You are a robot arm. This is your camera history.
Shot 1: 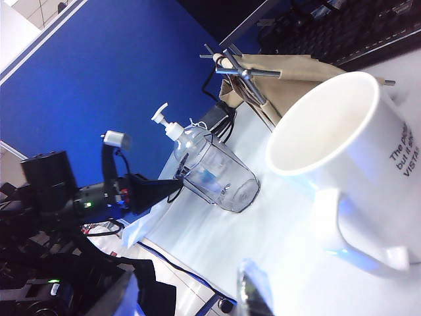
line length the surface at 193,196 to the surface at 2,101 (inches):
16.7
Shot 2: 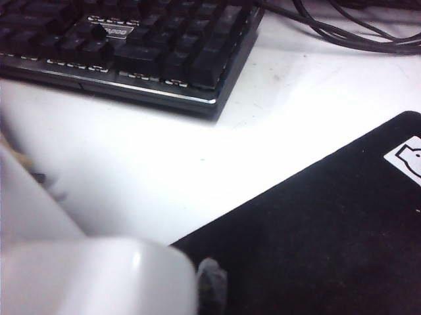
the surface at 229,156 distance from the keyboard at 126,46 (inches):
4.2
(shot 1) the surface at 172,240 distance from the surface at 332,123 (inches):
16.1
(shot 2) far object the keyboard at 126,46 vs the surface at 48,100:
surface at 48,100
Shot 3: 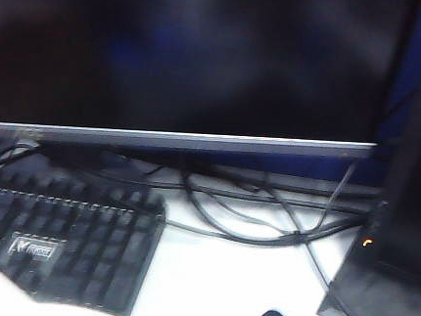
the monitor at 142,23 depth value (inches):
13.9
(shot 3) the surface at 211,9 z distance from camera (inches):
13.6
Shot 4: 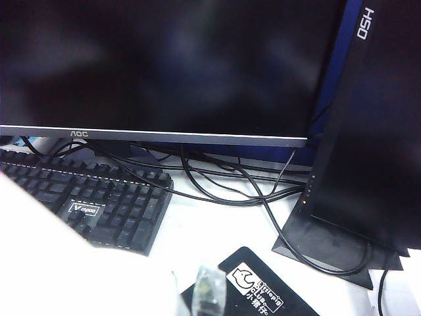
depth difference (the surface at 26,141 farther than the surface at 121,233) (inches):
4.8
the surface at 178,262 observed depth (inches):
16.7
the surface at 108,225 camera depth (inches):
16.4
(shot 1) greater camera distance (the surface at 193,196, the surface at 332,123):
surface at 193,196
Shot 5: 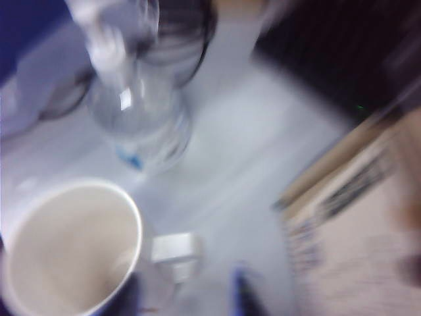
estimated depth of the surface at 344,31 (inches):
14.1
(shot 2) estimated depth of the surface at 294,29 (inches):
11.9
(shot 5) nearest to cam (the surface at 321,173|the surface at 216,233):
surface at 321,173
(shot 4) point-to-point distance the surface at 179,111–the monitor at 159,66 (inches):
2.5
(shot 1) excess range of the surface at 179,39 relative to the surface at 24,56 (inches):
5.8
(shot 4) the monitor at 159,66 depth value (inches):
14.3
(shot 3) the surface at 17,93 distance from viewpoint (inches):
15.3
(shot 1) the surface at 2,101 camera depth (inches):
23.5
